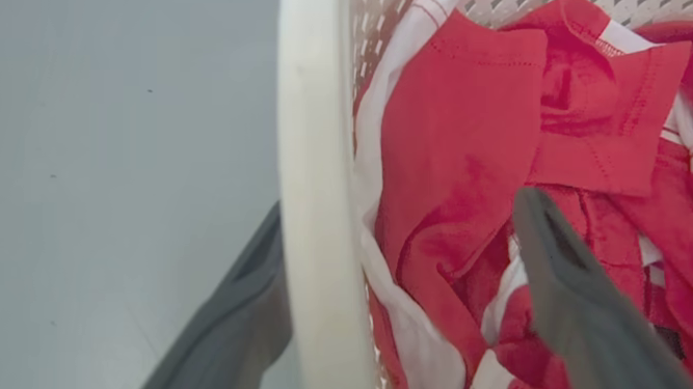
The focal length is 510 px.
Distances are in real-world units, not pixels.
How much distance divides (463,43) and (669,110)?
0.318 ft

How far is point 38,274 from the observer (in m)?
0.20

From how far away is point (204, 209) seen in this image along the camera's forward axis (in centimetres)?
21.6

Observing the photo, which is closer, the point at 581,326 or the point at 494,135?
the point at 581,326

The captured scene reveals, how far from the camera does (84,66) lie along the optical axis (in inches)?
8.93

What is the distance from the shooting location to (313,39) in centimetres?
7.9

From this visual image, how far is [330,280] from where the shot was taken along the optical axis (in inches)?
2.91

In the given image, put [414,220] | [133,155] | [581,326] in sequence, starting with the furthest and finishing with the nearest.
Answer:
[133,155] > [414,220] > [581,326]

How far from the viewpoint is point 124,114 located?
0.736 ft

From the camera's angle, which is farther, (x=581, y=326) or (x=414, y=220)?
(x=414, y=220)

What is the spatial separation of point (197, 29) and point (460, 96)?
4.89 inches

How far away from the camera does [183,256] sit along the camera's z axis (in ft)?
0.69

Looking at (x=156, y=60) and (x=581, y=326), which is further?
(x=156, y=60)

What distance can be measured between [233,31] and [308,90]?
0.584 feet

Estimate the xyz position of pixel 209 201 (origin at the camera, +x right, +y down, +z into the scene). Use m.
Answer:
(-0.053, 0.003, 0.216)

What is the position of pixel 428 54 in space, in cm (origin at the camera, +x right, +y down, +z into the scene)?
(3.1, -5.3, 19.4)

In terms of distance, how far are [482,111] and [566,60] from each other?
0.05m

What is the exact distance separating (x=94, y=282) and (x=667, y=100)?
24.1 cm

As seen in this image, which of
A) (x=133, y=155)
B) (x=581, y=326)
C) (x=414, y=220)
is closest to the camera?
(x=581, y=326)

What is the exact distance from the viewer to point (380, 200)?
0.595ft

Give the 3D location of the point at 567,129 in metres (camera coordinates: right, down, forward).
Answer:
(0.091, -0.027, 0.202)

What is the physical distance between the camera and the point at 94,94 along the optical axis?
225 millimetres

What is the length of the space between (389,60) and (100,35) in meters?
0.13
